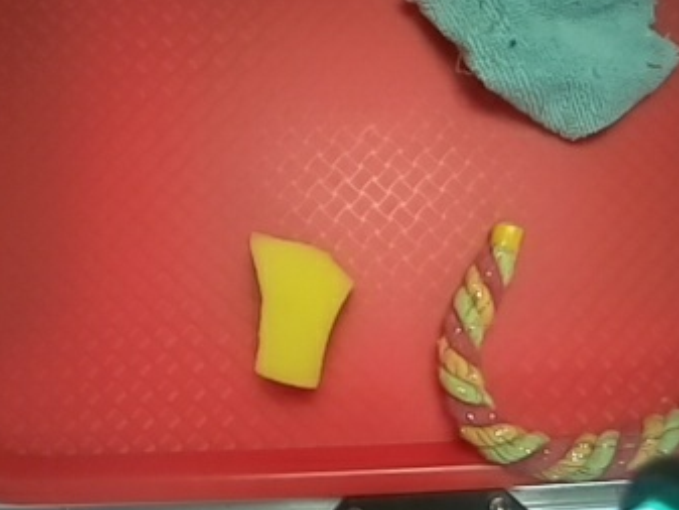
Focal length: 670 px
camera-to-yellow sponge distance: 27.6 cm.
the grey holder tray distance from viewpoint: Not in view.
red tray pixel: (73, 136)
